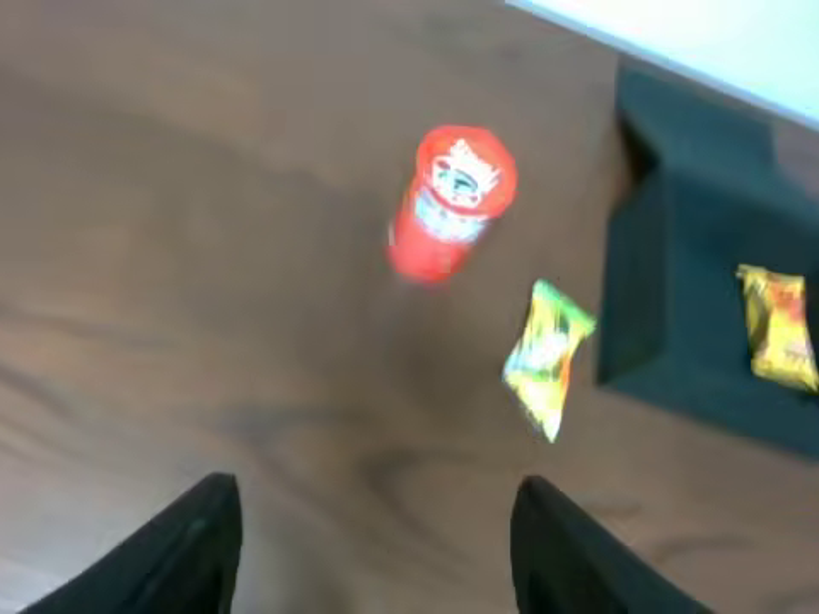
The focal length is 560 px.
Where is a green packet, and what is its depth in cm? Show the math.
Location: (548, 357)
Endpoints: (511, 348), (571, 369)
Apparent span = sqrt((571 - 511)^2 + (369 - 348)^2) = 64 px
Real span ≈ 5.0 cm
Distance = focal length * real span / apparent span = 560 * 5.0 / 64 = 43.8 cm
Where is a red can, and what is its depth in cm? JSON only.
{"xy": [453, 202], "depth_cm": 36.5}
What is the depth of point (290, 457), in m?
0.370
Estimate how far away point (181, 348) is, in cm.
38.5
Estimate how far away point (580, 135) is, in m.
0.566
